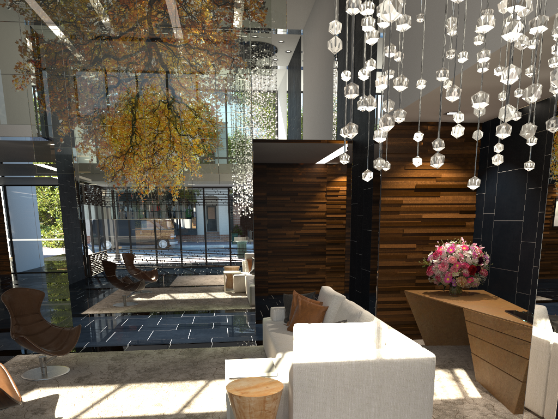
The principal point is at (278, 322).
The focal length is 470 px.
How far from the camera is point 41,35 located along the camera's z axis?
5.57 meters

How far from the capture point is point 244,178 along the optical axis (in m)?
7.06

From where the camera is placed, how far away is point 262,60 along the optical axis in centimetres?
675

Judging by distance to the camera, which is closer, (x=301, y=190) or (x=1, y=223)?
(x=301, y=190)

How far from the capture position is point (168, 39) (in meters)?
5.73

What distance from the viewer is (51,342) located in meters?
5.14

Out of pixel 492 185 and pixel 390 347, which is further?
pixel 492 185

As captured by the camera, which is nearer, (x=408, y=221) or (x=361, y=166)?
(x=408, y=221)

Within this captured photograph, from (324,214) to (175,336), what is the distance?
496 cm

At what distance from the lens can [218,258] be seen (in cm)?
726

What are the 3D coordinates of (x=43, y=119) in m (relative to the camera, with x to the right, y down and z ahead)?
(-2.88, -2.49, 5.75)

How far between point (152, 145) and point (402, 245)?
3442mm

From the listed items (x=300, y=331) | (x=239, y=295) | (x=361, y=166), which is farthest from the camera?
(x=239, y=295)

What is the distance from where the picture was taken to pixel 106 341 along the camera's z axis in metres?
6.52

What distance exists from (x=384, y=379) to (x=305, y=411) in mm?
604

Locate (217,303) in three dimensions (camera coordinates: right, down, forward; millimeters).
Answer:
(-966, -306, 7404)

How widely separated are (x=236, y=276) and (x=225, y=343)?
1.42 m

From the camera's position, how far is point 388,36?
5.51 meters

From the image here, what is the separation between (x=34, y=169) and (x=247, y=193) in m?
6.42

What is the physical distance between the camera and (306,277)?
34.3 feet

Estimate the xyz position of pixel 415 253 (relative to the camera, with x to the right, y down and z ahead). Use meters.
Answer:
(1.80, -0.90, 6.19)

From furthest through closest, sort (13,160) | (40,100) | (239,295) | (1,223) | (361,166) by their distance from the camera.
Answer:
(1,223) > (13,160) > (239,295) > (361,166) > (40,100)

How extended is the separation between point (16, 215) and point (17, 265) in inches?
63.1
